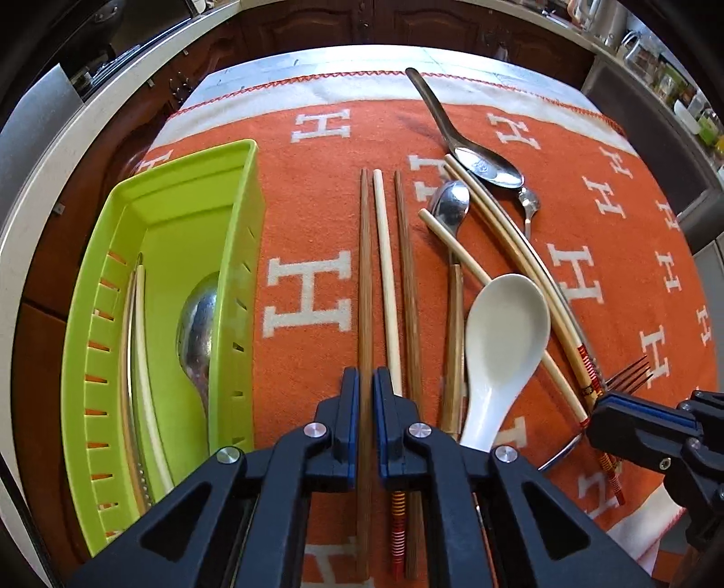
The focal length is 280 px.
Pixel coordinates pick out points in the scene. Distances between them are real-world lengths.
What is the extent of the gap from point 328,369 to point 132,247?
6.52 inches

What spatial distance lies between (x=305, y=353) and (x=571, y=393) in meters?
0.142

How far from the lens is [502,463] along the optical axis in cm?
6.1

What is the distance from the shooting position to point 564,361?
127 millimetres

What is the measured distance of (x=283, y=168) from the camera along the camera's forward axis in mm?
173

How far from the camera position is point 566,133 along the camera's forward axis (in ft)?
0.653

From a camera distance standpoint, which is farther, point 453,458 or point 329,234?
point 329,234

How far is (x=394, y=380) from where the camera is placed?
0.407ft

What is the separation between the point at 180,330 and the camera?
0.411 feet

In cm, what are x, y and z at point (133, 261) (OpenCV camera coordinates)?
(-16.1, -3.3, 14.7)

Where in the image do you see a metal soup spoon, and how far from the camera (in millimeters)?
[484, 165], 165 millimeters

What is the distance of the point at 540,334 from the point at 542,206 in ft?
0.371

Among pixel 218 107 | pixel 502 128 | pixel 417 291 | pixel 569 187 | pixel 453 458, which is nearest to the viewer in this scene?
pixel 453 458

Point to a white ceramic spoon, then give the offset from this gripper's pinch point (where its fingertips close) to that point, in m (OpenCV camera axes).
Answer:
[502,335], offset (0.069, -0.022, -0.010)

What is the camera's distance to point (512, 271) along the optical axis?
0.146m

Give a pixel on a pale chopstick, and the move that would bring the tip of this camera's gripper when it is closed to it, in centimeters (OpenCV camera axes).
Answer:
(387,272), offset (1.4, -5.3, 1.1)

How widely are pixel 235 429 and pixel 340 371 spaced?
0.056m

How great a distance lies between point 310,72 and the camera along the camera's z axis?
236 millimetres

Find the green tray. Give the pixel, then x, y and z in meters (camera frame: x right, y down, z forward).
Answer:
[245, 190], at (-0.054, -0.054, 0.114)

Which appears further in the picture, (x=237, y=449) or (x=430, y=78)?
(x=430, y=78)

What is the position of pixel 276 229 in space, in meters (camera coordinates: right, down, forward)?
(-0.050, -0.047, 0.157)
